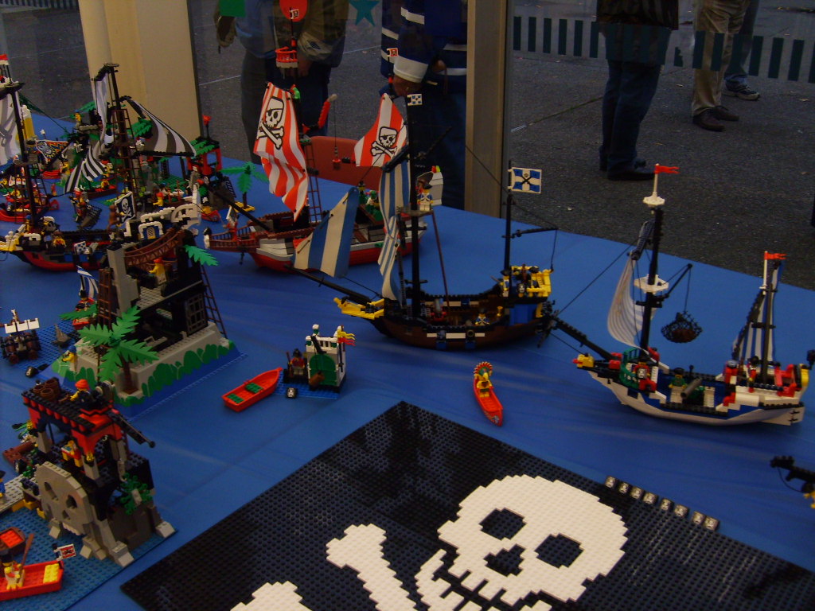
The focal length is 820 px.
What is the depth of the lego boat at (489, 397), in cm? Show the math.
Edges: (481, 361), (497, 426)
Real size parallel to the image plane: about 10.1 cm
Size in pixels = sqrt((497 - 481)^2 + (426 - 361)^2) = 67 px
Distance = focal length * real size / size in pixels = 820 * 10.1 / 67 = 123.6 cm
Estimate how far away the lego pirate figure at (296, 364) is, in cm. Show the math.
Edges: (297, 347), (297, 380)
Real size parallel to the image plane: about 5.1 cm
Size in pixels = 380 - 347 = 33 px
Distance = focal length * real size / size in pixels = 820 * 5.1 / 33 = 126.7 cm
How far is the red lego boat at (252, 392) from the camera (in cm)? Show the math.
Edges: (224, 404), (282, 370)
Real size parallel to the image plane: about 10.5 cm
Size in pixels = sqrt((282 - 224)^2 + (404 - 370)^2) = 67 px
Distance = focal length * real size / size in pixels = 820 * 10.5 / 67 = 128.5 cm
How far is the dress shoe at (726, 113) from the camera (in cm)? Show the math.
Edges: (715, 107), (737, 121)
Real size parallel to the image plane: about 20.0 cm
Size in pixels = sqrt((737 - 715)^2 + (121 - 107)^2) = 26 px
Distance = focal length * real size / size in pixels = 820 * 20.0 / 26 = 630.8 cm
